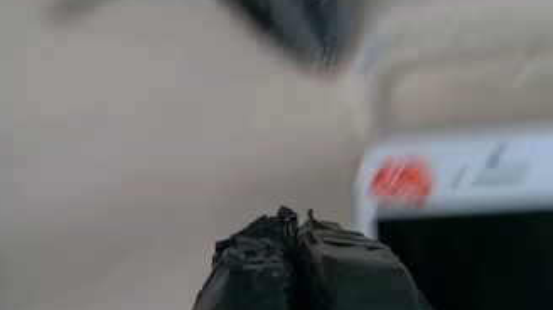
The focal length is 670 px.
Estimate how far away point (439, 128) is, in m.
0.154
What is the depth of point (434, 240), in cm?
14.0
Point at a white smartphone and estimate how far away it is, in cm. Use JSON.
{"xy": [542, 238], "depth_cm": 13.5}
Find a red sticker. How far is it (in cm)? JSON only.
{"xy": [403, 179], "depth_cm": 15.0}
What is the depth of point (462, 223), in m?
0.140
